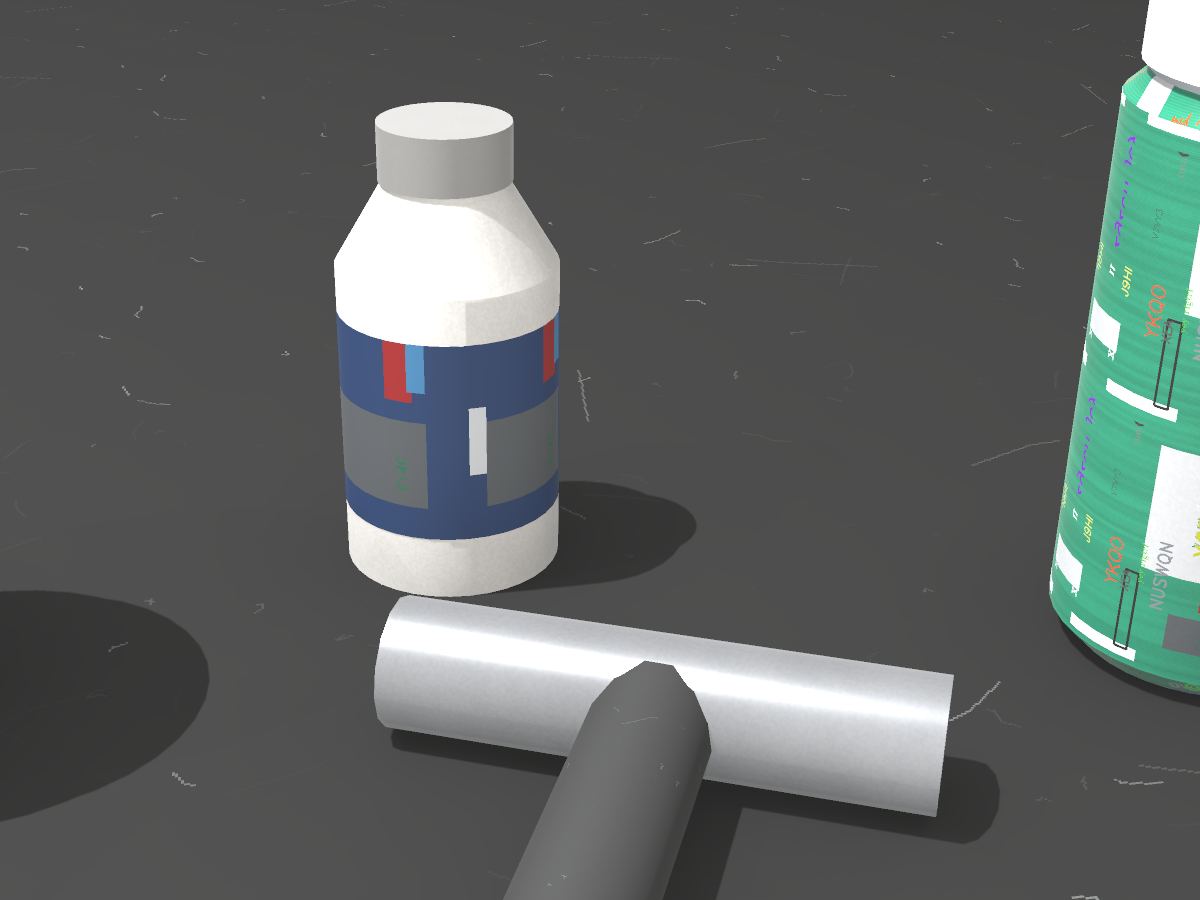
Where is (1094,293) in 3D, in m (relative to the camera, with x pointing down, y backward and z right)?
(-0.033, -0.369, 0.103)

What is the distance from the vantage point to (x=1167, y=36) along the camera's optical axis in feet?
1.097

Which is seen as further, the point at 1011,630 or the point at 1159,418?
the point at 1011,630

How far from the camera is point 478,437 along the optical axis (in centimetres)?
39.2

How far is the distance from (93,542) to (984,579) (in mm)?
214

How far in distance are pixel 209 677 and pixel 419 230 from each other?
0.345ft

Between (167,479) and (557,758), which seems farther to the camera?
(167,479)

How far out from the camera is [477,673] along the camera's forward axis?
343 mm

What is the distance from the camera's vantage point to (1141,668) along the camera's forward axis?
1.227 feet

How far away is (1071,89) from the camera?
0.832 meters

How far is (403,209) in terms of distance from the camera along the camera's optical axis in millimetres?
380

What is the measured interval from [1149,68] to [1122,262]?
0.039 metres

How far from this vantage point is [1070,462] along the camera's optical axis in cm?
38.5

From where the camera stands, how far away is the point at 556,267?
39.5cm

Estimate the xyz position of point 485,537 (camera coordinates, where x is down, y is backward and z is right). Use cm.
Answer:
(2.0, -40.3, -2.6)

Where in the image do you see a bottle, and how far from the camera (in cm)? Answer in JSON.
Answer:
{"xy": [449, 361], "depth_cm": 38.2}

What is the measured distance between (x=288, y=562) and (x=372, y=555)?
2.4cm

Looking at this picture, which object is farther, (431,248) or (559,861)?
(431,248)
